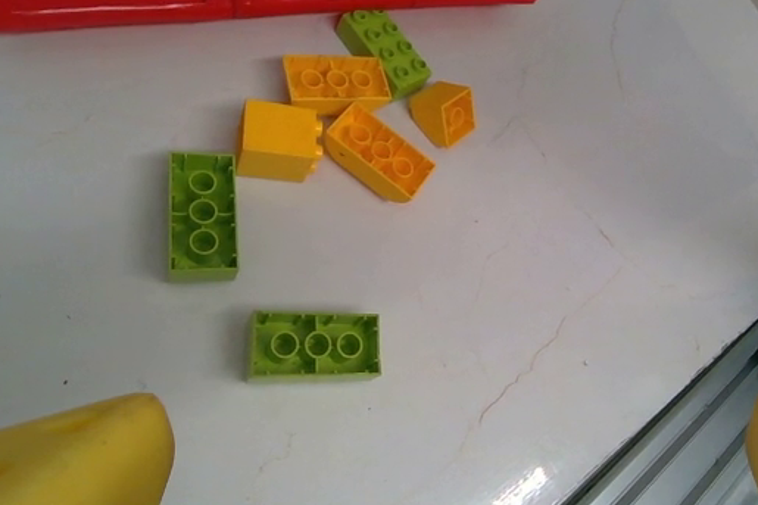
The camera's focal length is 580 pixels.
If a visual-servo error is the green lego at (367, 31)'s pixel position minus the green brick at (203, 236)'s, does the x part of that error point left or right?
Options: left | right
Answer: right
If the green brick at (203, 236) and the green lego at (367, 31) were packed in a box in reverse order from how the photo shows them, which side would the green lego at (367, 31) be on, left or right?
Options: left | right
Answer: left
